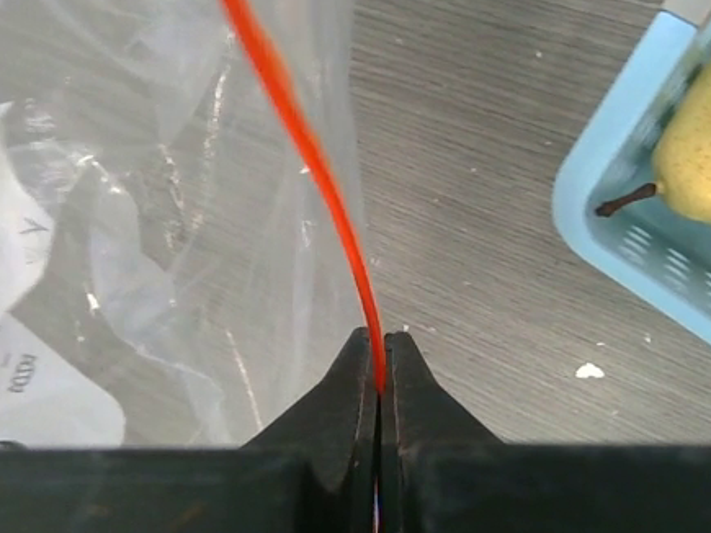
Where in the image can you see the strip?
(277, 80)

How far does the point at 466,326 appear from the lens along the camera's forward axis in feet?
0.930

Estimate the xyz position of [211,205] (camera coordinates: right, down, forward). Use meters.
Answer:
(-0.074, -0.032, 0.335)

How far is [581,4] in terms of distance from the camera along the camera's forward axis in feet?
0.798

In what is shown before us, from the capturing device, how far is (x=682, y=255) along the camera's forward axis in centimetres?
22.8

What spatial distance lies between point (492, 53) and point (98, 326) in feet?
0.880

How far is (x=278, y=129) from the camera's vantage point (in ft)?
1.024

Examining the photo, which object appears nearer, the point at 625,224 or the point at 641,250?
the point at 641,250

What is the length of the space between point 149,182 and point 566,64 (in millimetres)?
221

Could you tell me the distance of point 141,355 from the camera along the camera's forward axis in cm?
37.2

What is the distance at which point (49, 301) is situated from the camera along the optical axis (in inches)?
15.35

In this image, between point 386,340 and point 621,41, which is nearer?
point 386,340

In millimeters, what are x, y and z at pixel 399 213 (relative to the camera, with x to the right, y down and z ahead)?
(20, -24, 290)

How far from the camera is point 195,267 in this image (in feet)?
1.134

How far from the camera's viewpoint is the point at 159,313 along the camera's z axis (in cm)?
36.1

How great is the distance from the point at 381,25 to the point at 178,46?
0.367 feet

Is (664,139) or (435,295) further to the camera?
(435,295)

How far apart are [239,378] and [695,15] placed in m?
0.268
